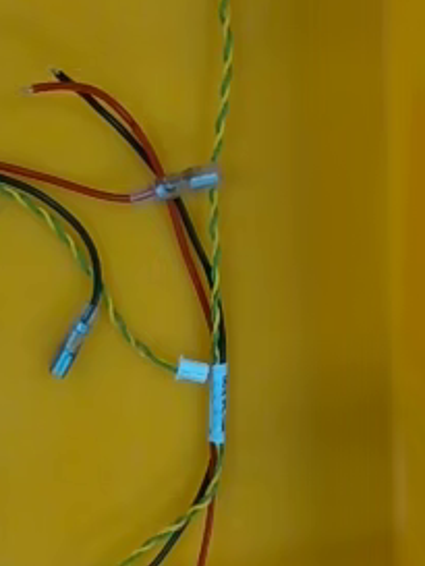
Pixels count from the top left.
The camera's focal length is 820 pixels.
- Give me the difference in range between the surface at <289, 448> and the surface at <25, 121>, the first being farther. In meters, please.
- roughly 0.042 m
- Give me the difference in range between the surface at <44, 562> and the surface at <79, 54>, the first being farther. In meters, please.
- roughly 0.044 m
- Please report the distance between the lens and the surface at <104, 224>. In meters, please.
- roughly 0.210 m
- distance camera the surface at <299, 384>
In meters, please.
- roughly 0.235 m
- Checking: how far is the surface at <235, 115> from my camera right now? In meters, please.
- roughly 0.207 m
